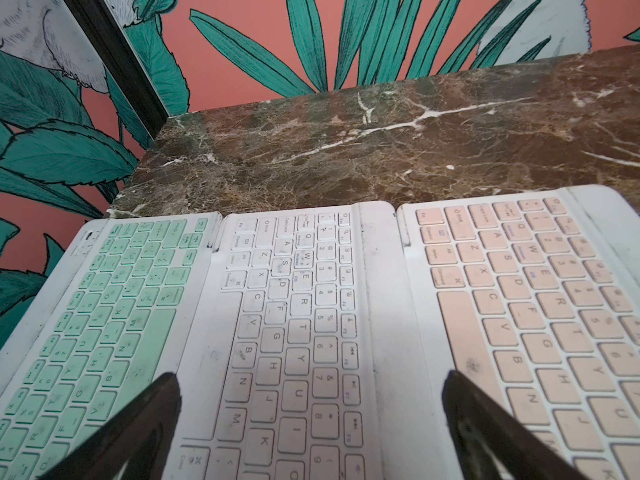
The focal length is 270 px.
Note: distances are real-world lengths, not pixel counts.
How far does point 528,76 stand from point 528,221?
0.700ft

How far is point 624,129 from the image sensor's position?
9.36 inches

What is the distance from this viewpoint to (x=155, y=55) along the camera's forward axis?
1.176ft

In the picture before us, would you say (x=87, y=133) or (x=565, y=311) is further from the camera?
(x=87, y=133)

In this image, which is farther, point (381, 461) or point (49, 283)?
point (49, 283)

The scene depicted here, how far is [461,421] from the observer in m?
0.09

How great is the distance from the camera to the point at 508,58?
0.36 m

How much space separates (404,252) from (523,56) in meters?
0.35

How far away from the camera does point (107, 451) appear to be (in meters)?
0.06

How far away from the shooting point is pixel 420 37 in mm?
348

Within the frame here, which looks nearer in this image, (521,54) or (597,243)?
(597,243)

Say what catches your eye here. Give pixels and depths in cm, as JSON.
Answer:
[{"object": "keypad", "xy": [296, 316], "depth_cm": 17.7}]

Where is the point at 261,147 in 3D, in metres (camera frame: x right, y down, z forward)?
(-0.068, -0.101, 0.307)

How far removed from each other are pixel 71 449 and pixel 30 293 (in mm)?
177

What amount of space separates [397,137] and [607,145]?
0.550ft

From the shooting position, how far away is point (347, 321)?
0.17 metres

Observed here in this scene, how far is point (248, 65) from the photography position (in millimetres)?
371

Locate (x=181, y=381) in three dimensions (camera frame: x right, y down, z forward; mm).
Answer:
(-85, 80, 163)
